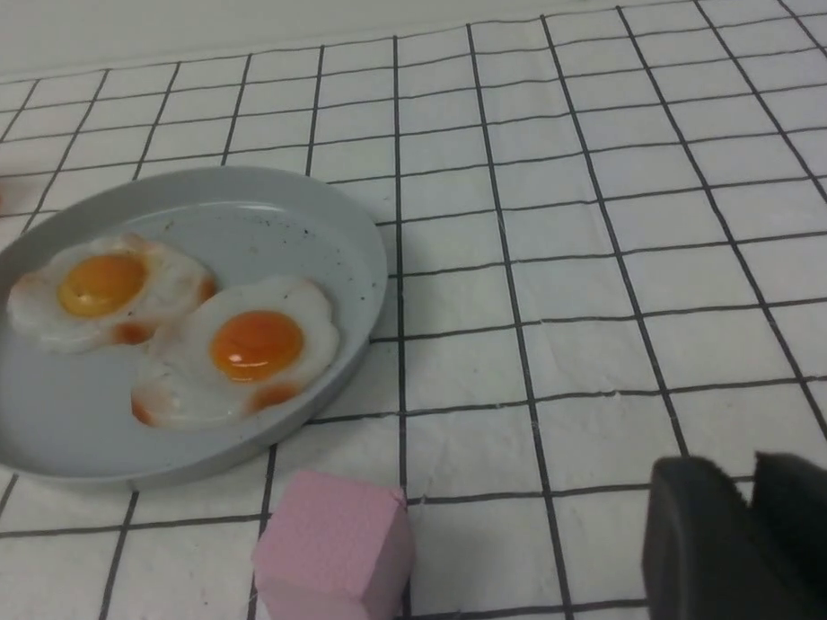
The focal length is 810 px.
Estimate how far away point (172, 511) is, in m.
0.28
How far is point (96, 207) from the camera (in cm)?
39.6
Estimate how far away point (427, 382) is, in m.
0.31
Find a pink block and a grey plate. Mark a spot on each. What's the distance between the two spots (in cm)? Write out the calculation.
Pink block: pixel (332, 559), depth ≈ 22.3 cm
Grey plate: pixel (32, 403), depth ≈ 32.6 cm
Difference across the image ≈ 13.2 cm
Depth difference = 32.6 - 22.3 = 10.3 cm
Straight-line distance = √(difference across the image² + depth difference²) = √(13.2² + 10.3²) = 16.7 cm
